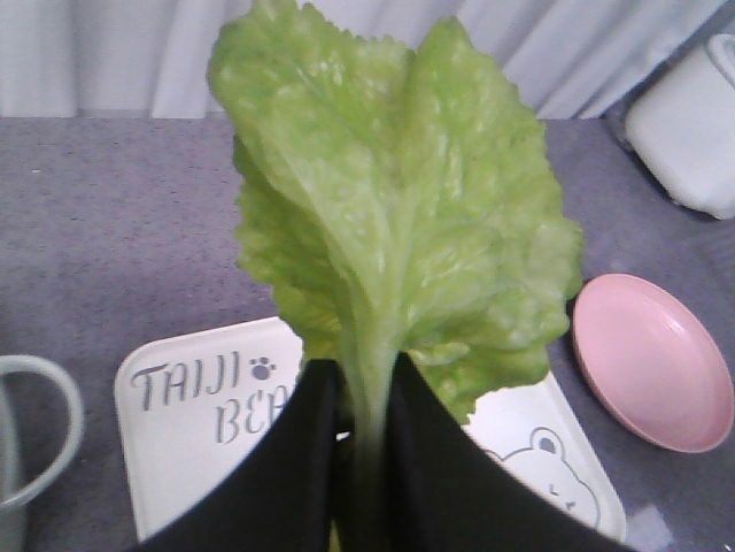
Find the distance between point (724, 296) and point (33, 186).
(a) 1645 millimeters
(b) 805 millimeters
(c) 3364 millimeters
(d) 393 millimeters
(b)

Is point (719, 137) more distant from the camera than 310 millimeters?
(a) No
(b) Yes
(b)

distance camera point (33, 186)
(a) 479 millimeters
(b) 1004 millimeters
(a)

How far is point (724, 296) from where the picture was taken?
(a) 745 millimeters
(b) 1229 millimeters
(c) 274 millimeters
(d) 452 millimeters
(a)

Of point (633, 362) and point (471, 470), which has the smaller depth?
(a) point (471, 470)
(b) point (633, 362)
(a)

Say how far point (471, 470) is from point (633, 362).
(a) 2018 millimeters
(b) 1355 millimeters
(c) 910 millimeters
(d) 611 millimeters
(d)

